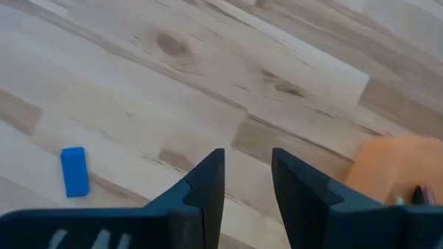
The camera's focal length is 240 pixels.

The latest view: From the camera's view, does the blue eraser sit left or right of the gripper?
left
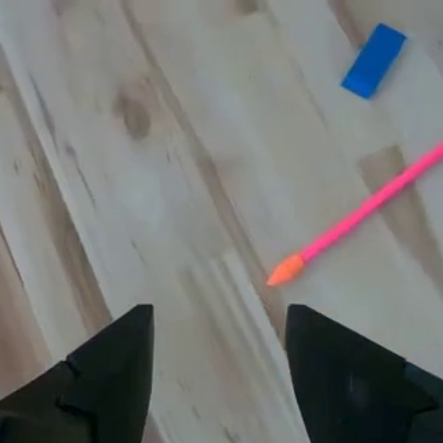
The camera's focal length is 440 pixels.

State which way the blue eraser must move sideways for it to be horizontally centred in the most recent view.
left
